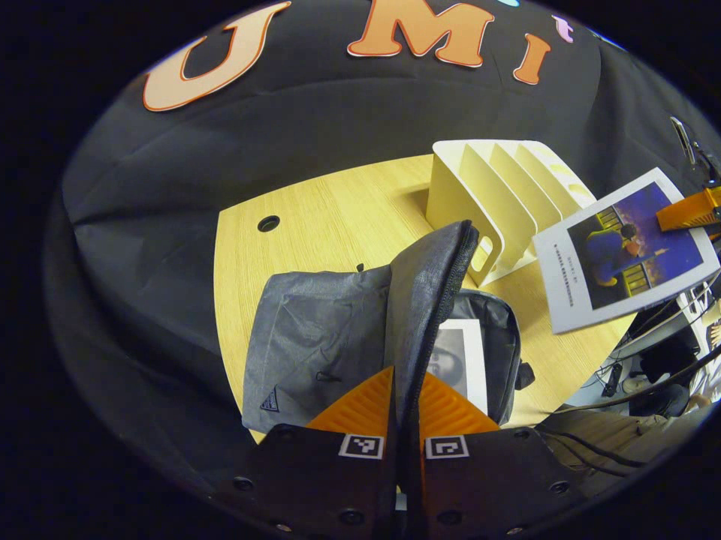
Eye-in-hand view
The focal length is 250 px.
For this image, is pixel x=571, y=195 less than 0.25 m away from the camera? no
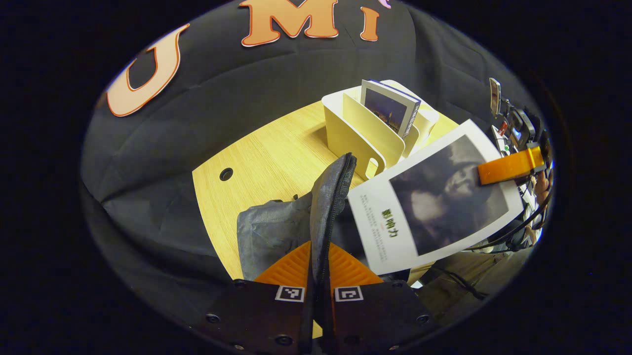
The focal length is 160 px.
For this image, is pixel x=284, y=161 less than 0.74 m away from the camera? yes
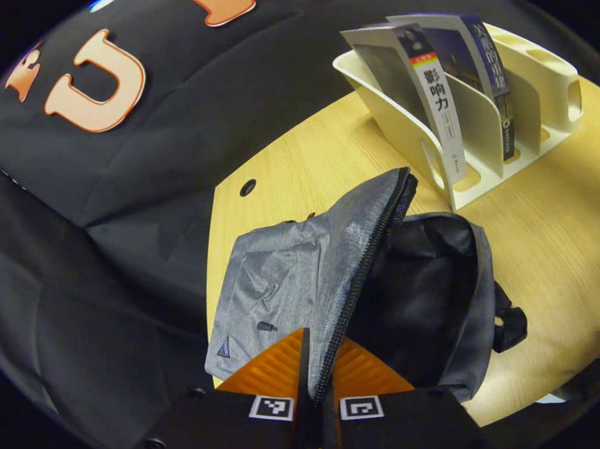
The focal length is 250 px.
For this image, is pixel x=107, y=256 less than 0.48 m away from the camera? no
